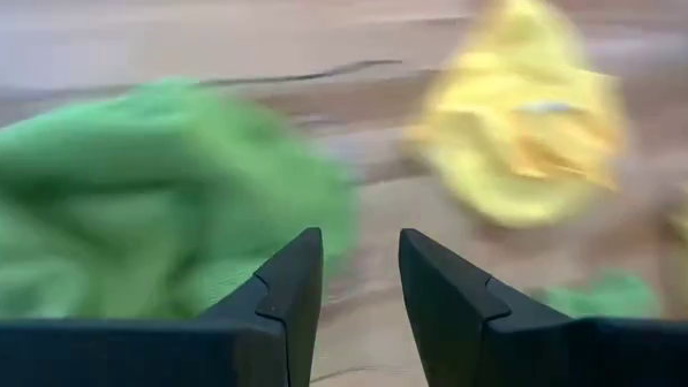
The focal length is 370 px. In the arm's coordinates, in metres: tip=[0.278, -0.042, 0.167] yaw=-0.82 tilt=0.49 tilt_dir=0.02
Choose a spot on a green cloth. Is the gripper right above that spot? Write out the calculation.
Green cloth: at (617, 295)
Going straight down, the gripper lands at: (265, 210)
Error right in the image ≈ 0.334 m
Error up in the image ≈ -0.089 m
Image right, in the arm's axes = (cos(yaw), sin(yaw)) = (cos(-0.82), sin(-0.82)) = (0.682, -0.731)
Image up, in the arm's axes = (-sin(yaw), cos(yaw)) = (0.731, 0.682)
Move = error right * image right + error up * image up = 0.334 * (0.682, -0.731) + (-0.089) * (0.731, 0.682) = (0.163, -0.305) m
New position = tip + move = (0.278, -0.042) + (0.163, -0.305) = (0.441, -0.347) m
Distance to move = sqrt(0.163^2 + (-0.305)^2) = 0.346 m
Lined up (within 0.02 m)? 0.346 >= 0.02, so no
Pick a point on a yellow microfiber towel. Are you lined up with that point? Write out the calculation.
Yellow microfiber towel: at (516, 135)
Going straight down, the gripper lands at: (265, 210)
Error right in the image ≈ 0.221 m
Error up in the image ≈ 0.064 m
Image right, in the arm's axes = (cos(yaw), sin(yaw)) = (cos(-0.82), sin(-0.82)) = (0.682, -0.731)
Image up, in the arm's axes = (-sin(yaw), cos(yaw)) = (0.731, 0.682)
Move = error right * image right + error up * image up = 0.221 * (0.682, -0.731) + 0.064 * (0.731, 0.682) = (0.198, -0.118) m
New position = tip + move = (0.278, -0.042) + (0.198, -0.118) = (0.476, -0.160) m
Distance to move = sqrt(0.198^2 + (-0.118)^2) = 0.230 m
Lined up (within 0.02 m)? 0.230 >= 0.02, so no
